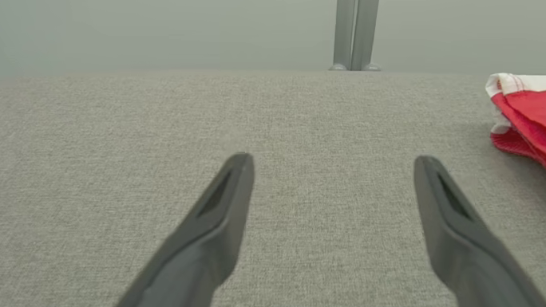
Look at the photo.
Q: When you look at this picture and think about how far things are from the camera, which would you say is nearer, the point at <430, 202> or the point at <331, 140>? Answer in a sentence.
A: Of the two, the point at <430, 202> and the point at <331, 140>, the one nearest the camera is the point at <430, 202>.
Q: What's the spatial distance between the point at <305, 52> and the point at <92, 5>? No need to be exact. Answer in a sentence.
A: The actual distance between the point at <305, 52> and the point at <92, 5> is close to 38 centimeters.
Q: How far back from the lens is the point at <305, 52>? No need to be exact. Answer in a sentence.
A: From the lens, the point at <305, 52> is about 74 centimeters away.
